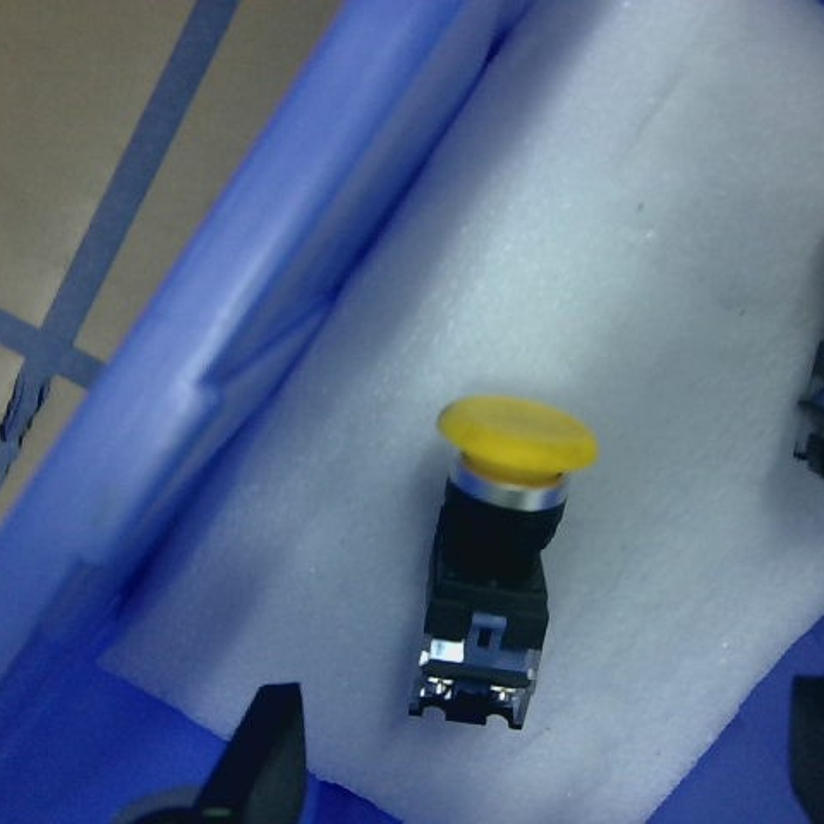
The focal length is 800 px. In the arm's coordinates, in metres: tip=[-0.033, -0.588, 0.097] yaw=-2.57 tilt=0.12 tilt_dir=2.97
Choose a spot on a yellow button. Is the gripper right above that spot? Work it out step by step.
Yellow button: pixel (521, 442)
Spot straight below the gripper: (522, 642)
Error right in the image ~ 0.000 m
Error up in the image ~ 0.048 m
Image right, in the arm's axes = (cos(yaw), sin(yaw)) = (cos(-2.57), sin(-2.57)) = (-0.841, -0.541)
Image up, in the arm's axes = (-sin(yaw), cos(yaw)) = (0.541, -0.841)
Move = error right * image right + error up * image up = 0.000 * (-0.841, -0.541) + 0.048 * (0.541, -0.841) = (0.026, -0.040) m
Target = tip + move = (-0.033, -0.588) + (0.026, -0.040) = (-0.007, -0.628) m
Distance to move = sqrt(0.026**2 + (-0.040)**2) = 0.048 m
Lined up (within 0.02 m)? 0.048 >= 0.02, so no
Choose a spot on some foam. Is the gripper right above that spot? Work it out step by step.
Foam: pixel (629, 241)
Spot straight below the gripper: (522, 642)
Error right in the image ~ 0.033 m
Error up in the image ~ 0.090 m
Image right, in the arm's axes = (cos(yaw), sin(yaw)) = (cos(-2.57), sin(-2.57)) = (-0.841, -0.541)
Image up, in the arm's axes = (-sin(yaw), cos(yaw)) = (0.541, -0.841)
Move = error right * image right + error up * image up = 0.033 * (-0.841, -0.541) + 0.090 * (0.541, -0.841) = (0.021, -0.094) m
Target = tip + move = (-0.033, -0.588) + (0.021, -0.094) = (-0.012, -0.682) m
Distance to move = sqrt(0.021**2 + (-0.094)**2) = 0.096 m
Lined up (within 0.02 m)? 0.096 >= 0.02, so no
